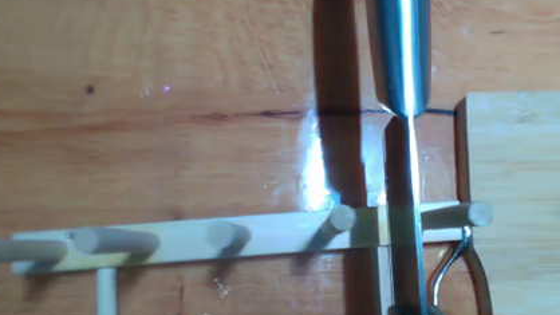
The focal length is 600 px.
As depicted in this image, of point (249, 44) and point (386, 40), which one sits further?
point (249, 44)

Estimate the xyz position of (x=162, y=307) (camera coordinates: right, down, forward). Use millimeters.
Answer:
(-57, 74, 298)

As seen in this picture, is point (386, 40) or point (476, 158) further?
point (476, 158)

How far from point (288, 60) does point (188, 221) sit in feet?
0.324

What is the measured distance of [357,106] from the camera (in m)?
0.314

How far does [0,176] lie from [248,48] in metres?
0.140

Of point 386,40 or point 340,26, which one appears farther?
point 340,26

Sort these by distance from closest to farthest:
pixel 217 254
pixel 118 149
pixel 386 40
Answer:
pixel 386 40 < pixel 217 254 < pixel 118 149

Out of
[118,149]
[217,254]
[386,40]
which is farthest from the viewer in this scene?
[118,149]

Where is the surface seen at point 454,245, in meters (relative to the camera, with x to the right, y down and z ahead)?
(0.087, 0.044, 0.297)

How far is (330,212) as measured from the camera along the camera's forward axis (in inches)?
11.06

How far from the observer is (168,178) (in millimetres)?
309

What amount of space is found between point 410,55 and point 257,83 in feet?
0.448

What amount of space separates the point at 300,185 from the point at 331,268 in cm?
4.5

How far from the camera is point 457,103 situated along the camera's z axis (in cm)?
31.3

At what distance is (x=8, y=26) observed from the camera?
0.325m

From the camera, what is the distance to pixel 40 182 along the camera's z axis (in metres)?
0.310

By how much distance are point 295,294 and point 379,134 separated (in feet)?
0.302

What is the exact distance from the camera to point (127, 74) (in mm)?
319

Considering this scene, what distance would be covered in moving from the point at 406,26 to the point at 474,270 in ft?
0.497

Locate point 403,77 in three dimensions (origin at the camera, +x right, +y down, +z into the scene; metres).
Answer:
(0.040, -0.026, 0.193)

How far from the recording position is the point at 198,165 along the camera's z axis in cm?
31.0

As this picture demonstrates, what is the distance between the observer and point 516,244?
28.5 centimetres
